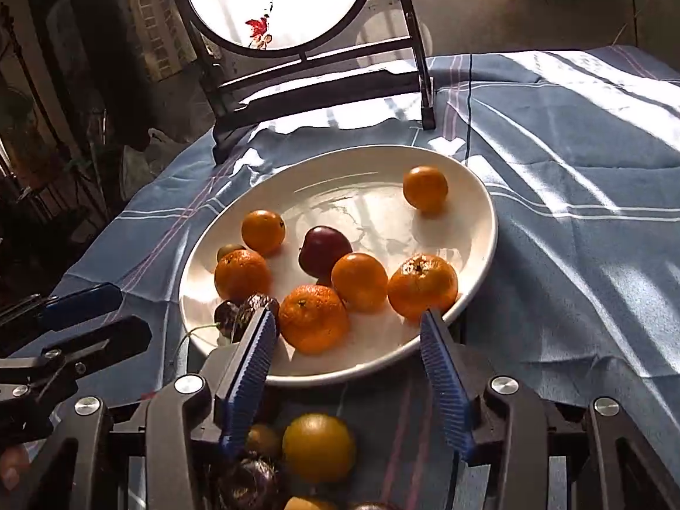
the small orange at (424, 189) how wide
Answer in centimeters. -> 3.8 cm.
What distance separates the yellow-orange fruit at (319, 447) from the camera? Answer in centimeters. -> 15.0 cm.
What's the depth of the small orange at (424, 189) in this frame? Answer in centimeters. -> 29.1 cm.
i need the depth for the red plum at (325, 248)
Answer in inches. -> 10.2 in.
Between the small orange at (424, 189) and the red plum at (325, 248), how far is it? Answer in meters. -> 0.097 m.
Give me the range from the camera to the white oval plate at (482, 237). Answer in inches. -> 9.3 in.
